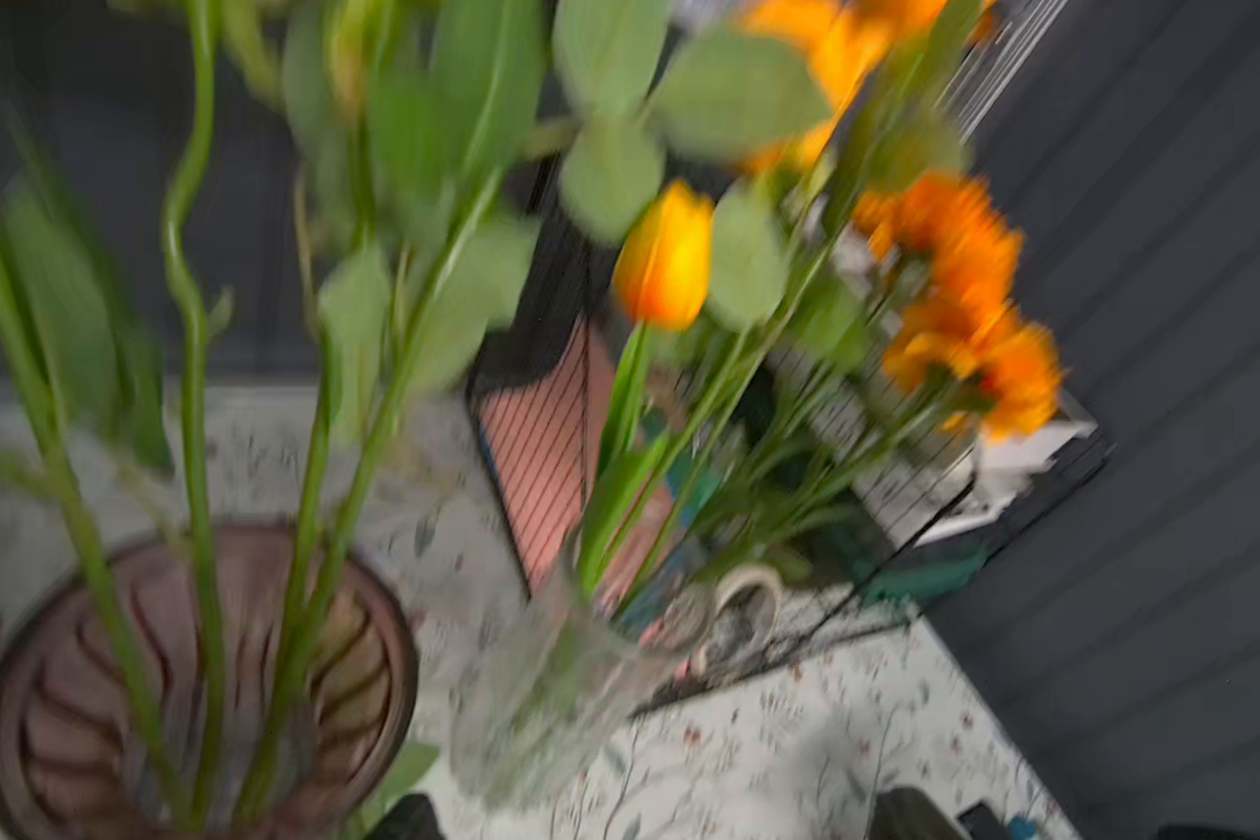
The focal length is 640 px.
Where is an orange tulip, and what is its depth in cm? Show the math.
Pixel: (662, 269)
Edges: (625, 242), (710, 265)
Size in the image = sqrt((710 - 625)^2 + (265 - 242)^2) = 88 px
Real size ≈ 3.2 cm
Depth = focal length * real size / size in the image = 640 * 3.2 / 88 = 23.3 cm
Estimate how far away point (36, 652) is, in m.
0.159
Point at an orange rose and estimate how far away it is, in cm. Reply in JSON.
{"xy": [847, 62], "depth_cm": 23.2}
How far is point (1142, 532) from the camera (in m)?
0.551
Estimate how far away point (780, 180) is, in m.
0.250
